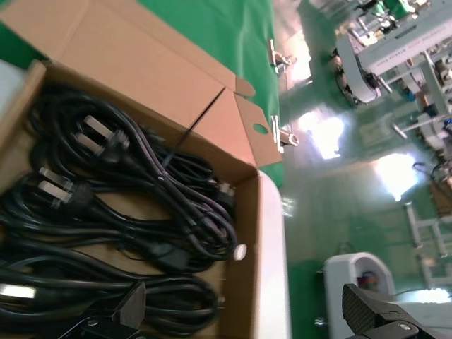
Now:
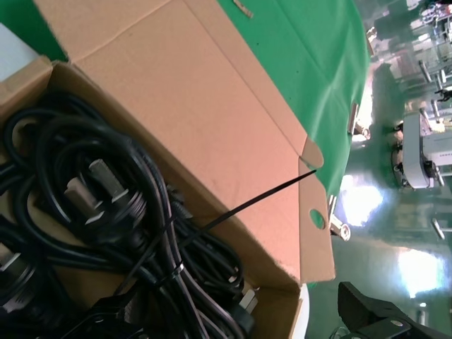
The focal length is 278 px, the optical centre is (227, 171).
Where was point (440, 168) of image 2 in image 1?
[383, 77]
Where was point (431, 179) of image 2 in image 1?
[377, 89]
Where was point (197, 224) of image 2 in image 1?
[172, 146]
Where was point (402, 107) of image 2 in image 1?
[333, 34]
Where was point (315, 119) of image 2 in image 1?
[238, 61]
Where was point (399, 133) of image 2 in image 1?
[336, 58]
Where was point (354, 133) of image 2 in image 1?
[276, 64]
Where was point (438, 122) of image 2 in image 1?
[368, 36]
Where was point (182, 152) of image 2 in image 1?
[142, 99]
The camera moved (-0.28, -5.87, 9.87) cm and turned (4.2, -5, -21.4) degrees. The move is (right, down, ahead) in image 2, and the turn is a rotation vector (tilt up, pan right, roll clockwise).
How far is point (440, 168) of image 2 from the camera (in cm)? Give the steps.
Match in image 1: (383, 77)
Lens distortion: small
With the camera's turn undone = (383, 77) rotated by (-4.2, 5, 21.4) degrees = (435, 164)
Parallax in x = 435 − 440 = -5 px, too small to triangulate
Depth ≈ 308.6 cm
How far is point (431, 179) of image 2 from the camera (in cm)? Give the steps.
Match in image 1: (377, 89)
Lens distortion: small
With the camera's turn undone = (377, 89) rotated by (-4.2, 5, 21.4) degrees = (425, 173)
Parallax in x = 425 − 431 = -6 px, too small to triangulate
Depth ≈ 287.4 cm
